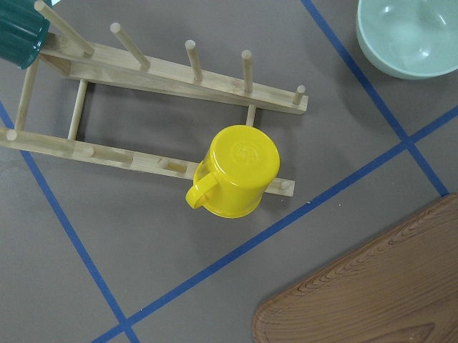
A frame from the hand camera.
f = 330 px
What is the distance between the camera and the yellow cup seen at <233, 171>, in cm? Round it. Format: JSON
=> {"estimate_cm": 29}
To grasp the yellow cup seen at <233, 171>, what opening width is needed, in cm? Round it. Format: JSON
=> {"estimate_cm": 6}
